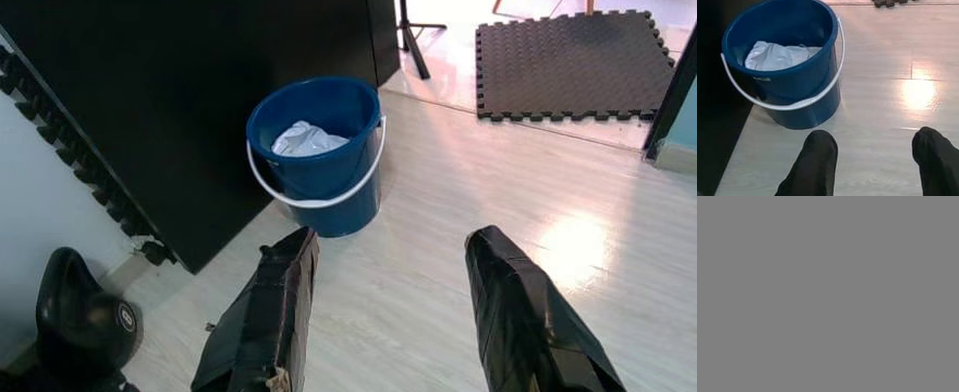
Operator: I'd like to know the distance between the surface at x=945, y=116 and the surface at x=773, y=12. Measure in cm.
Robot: Close to 52.1 cm.
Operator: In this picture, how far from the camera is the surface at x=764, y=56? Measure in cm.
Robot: It's roughly 88.5 cm from the lens.
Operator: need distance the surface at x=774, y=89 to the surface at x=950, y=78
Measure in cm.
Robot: roughly 49.5 cm
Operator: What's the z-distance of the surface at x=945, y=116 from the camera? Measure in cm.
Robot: Estimated at 86.8 cm.
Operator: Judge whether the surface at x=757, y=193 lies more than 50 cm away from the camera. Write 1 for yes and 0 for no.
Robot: 1
